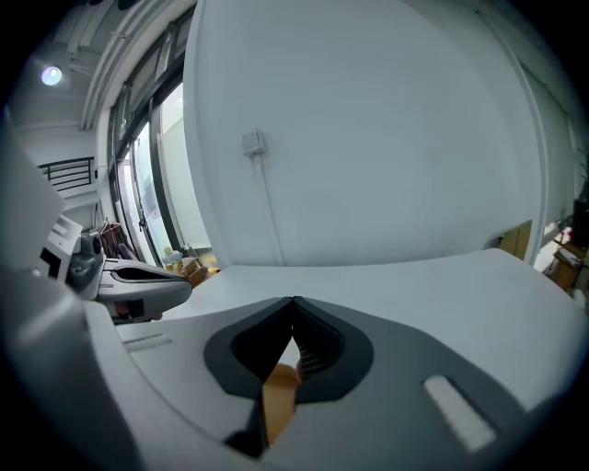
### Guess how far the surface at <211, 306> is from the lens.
~14.7 inches

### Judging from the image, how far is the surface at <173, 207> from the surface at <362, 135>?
~65.6 inches

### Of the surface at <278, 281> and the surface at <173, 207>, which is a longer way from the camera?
the surface at <173, 207>

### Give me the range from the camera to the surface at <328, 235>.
~20.1 inches

